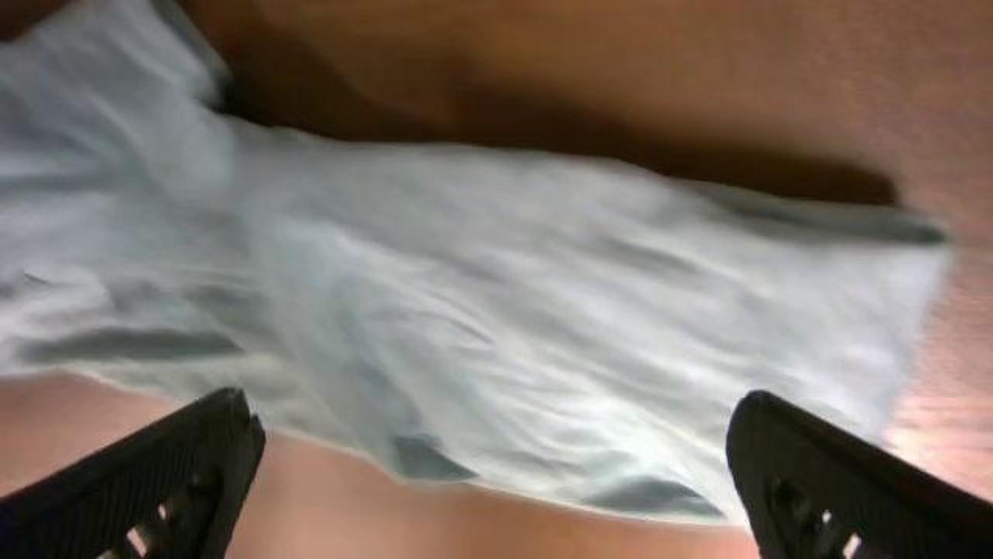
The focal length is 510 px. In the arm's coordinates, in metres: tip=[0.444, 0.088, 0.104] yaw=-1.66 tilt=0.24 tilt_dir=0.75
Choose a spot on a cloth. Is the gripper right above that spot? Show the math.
Cloth: at (501, 317)
Where the gripper would land: (533, 323)
Error right in the image ~ -0.011 m
Error up in the image ~ 0.002 m
Image right, in the arm's axes = (cos(yaw), sin(yaw)) = (cos(-1.66), sin(-1.66)) = (-0.089, -0.996)
Image up, in the arm's axes = (-sin(yaw), cos(yaw)) = (0.996, -0.089)
Move = error right * image right + error up * image up = -0.011 * (-0.089, -0.996) + 0.002 * (0.996, -0.089) = (0.003, 0.011) m
Target = tip + move = (0.444, 0.088) + (0.003, 0.011) = (0.447, 0.099) m
Distance to move = sqrt(0.003**2 + 0.011**2) = 0.011 m
Lined up (within 0.02 m)? 0.011 < 0.02, so yes
